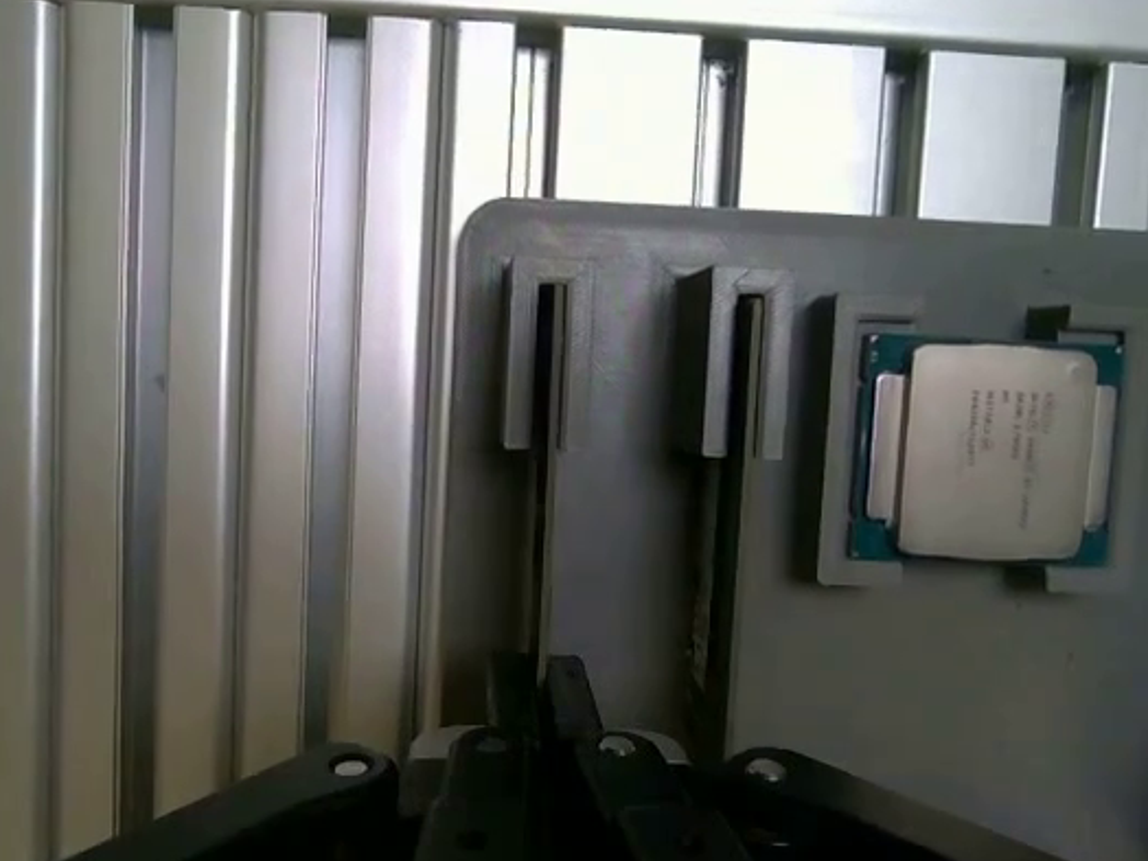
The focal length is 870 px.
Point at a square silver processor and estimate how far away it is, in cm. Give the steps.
Location: (1000, 415)
Endpoints: (978, 560), (995, 344)
Size in pixels = sqrt((995 - 978)^2 + (560 - 344)^2) = 217 px
Real size: about 4.2 cm
Depth = focal length * real size / size in pixels = 870 * 4.2 / 217 = 16.8 cm
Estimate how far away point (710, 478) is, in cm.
16.9
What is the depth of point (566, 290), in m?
0.153
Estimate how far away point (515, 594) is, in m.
0.181
